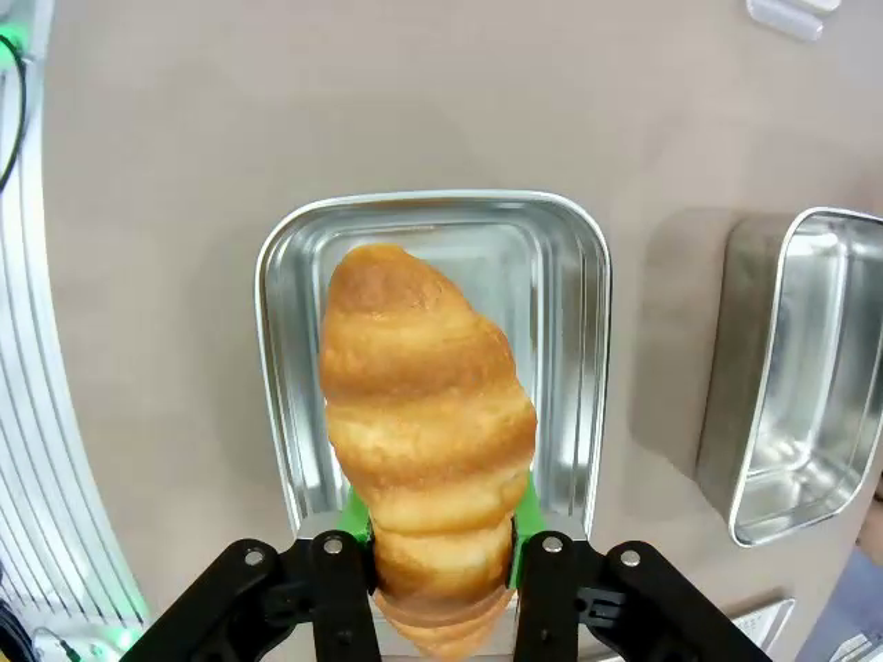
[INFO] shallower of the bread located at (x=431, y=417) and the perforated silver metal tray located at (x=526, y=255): The bread.
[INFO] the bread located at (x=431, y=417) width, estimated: 44 mm.
